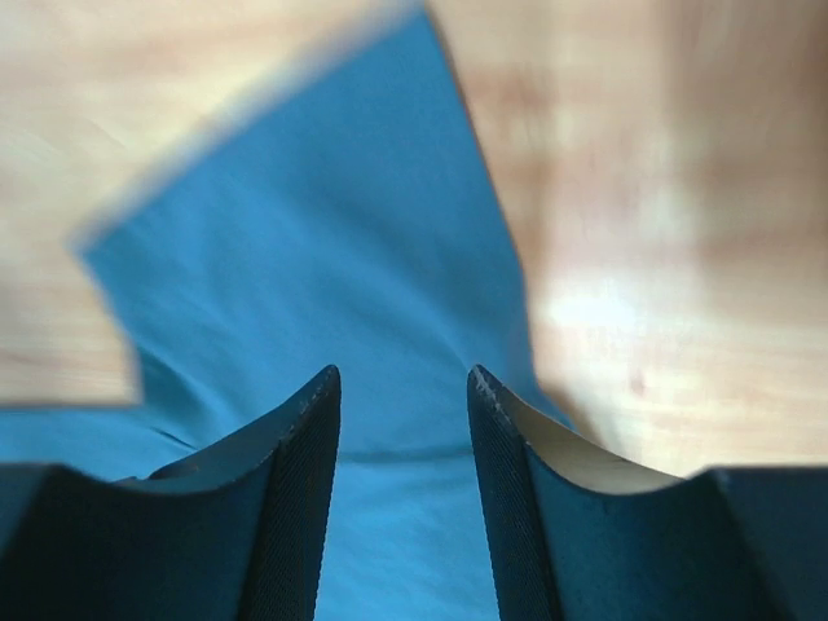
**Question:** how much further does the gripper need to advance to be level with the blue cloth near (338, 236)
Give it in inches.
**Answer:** 3.2 inches

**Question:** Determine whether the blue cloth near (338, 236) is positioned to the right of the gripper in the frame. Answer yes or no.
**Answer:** No

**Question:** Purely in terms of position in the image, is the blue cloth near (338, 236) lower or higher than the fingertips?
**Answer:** Higher

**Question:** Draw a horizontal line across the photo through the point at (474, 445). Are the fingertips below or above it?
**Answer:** Above

